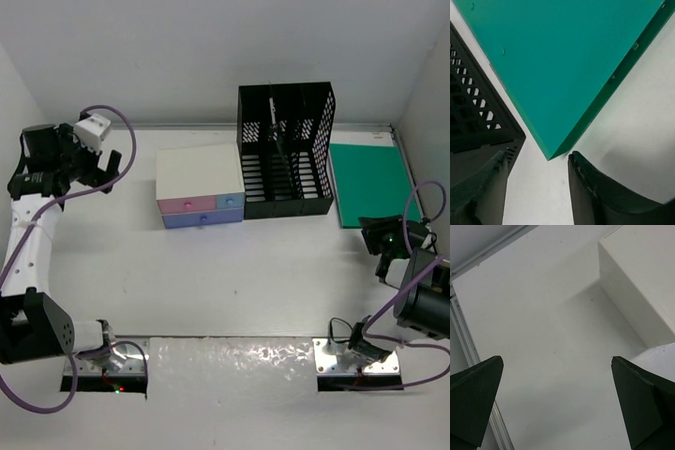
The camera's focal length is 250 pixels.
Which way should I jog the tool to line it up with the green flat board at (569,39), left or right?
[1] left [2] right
[2] right
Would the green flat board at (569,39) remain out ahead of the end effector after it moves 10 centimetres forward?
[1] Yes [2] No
[2] No
